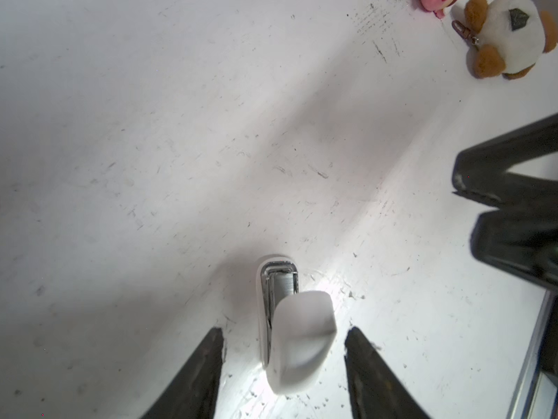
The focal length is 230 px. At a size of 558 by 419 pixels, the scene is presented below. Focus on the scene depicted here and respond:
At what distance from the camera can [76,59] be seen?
0.452ft

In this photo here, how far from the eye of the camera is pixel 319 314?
0.101m

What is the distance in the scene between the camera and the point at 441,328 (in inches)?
7.04

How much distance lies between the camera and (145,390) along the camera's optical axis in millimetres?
123

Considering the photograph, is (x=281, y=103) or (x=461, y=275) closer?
(x=281, y=103)

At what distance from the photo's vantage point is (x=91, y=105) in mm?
136

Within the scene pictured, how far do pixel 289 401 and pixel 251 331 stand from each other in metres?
0.045

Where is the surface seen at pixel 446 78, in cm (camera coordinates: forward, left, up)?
(22.4, -16.4, 11.9)

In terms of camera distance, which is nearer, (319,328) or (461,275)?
(319,328)

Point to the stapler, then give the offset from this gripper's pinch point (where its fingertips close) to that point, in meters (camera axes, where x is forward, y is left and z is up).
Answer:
(300, 348), offset (0.003, -0.008, -0.005)

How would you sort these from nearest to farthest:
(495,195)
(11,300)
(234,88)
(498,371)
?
(495,195) → (11,300) → (234,88) → (498,371)

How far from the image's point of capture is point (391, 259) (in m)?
0.176

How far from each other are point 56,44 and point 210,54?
0.086 meters

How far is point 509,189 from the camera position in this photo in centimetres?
8.0

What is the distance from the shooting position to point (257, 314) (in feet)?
0.467

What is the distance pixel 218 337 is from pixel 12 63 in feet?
0.572

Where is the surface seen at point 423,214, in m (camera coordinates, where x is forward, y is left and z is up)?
(0.191, -0.118, -0.004)

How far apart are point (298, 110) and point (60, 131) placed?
0.472 ft
